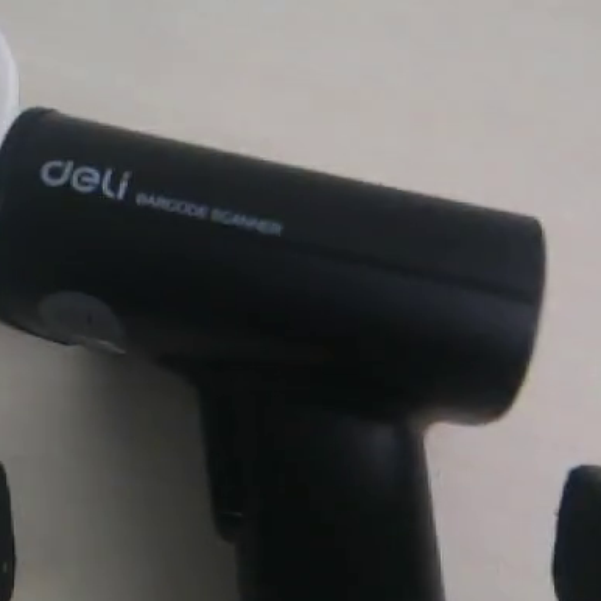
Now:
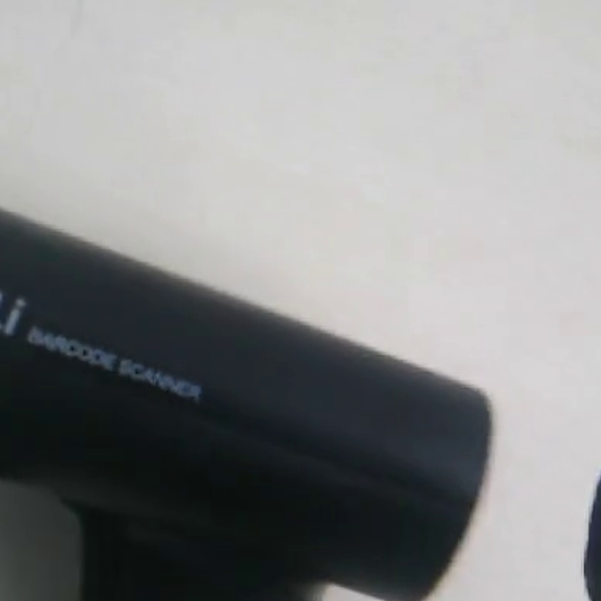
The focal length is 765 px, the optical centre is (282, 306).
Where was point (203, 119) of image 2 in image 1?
[238, 24]
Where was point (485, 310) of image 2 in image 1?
[515, 154]
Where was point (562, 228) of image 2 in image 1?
[580, 72]
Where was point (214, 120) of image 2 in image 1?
[247, 24]
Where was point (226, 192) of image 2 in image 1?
[265, 83]
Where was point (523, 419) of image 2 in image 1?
[564, 245]
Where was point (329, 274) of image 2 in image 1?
[366, 140]
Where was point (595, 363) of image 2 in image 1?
out of view
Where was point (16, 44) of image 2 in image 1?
out of view
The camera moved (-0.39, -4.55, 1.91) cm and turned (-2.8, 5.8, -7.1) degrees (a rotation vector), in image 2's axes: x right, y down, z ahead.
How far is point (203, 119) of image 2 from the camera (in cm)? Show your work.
In image 1: (238, 24)
Lens distortion: small
Corrected for the turn = (238, 24) rotated by (2.8, -5.8, 7.1) degrees = (197, -30)
Disparity in y = -30 - 119 = -149 px
Pixels from centre = -30 - 306 = -336 px
Depth = (focal length * move down - pixels from centre * move ahead) / disparity = (765 * (-4.55) - (-336) * 1.91) / (-149) = (-3480.75 - (-641.76)) / (-149) = -2838.99 / (-149) = 19.1 cm
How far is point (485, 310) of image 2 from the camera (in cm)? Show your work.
In image 1: (515, 154)
Lens distortion: small
Corrected for the turn = (515, 154) rotated by (2.8, -5.8, 7.1) degrees = (453, 144)
Disparity in y = 144 - 310 = -166 px
Pixels from centre = 144 - 306 = -162 px
Depth = (focal length * move down - pixels from centre * move ahead) / disparity = (765 * (-4.55) - (-162) * 1.91) / (-166) = (-3480.75 - (-309.42)) / (-166) = -3171.33 / (-166) = 19.1 cm
